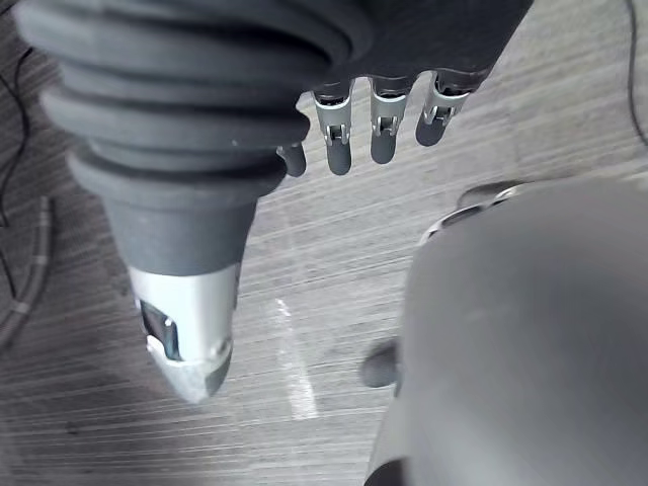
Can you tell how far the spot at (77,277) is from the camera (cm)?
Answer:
approx. 79.0 cm
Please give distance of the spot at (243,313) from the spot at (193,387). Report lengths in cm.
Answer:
approx. 65.5 cm
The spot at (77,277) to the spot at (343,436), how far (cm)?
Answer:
approx. 77.4 cm
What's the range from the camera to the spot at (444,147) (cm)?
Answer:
approx. 55.5 cm
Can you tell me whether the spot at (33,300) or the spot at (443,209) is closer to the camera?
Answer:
the spot at (443,209)
